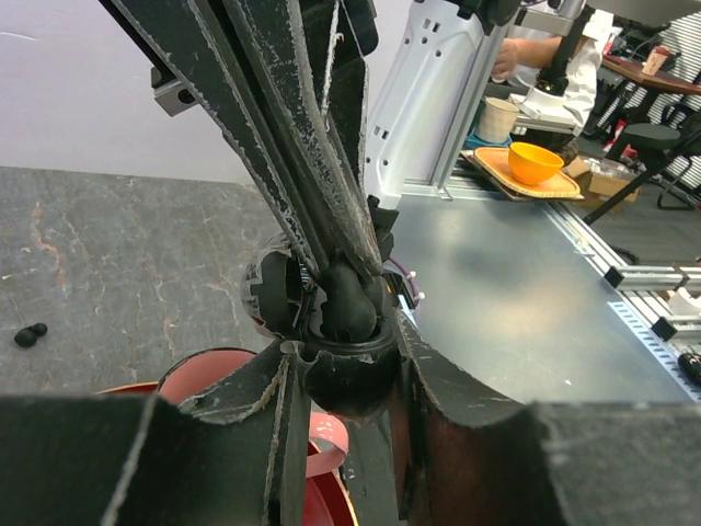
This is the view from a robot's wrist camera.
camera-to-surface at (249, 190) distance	68.9 centimetres.
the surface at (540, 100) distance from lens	130.6 centimetres.
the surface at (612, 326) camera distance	61.8 centimetres.
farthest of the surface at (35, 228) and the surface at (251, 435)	The surface at (35, 228).
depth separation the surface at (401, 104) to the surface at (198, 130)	25.9 centimetres.
